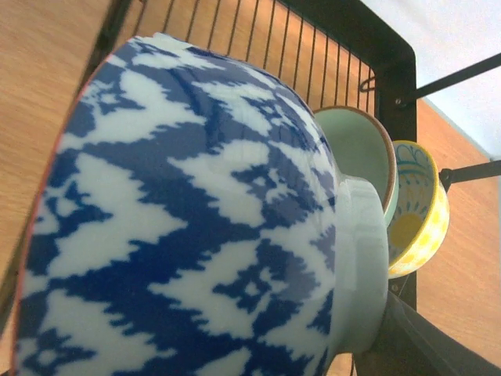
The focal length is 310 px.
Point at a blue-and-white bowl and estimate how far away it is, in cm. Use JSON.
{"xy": [196, 236], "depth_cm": 5.0}
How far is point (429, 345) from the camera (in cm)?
6.2
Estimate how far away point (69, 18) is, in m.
0.21
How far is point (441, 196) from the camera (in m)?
0.20
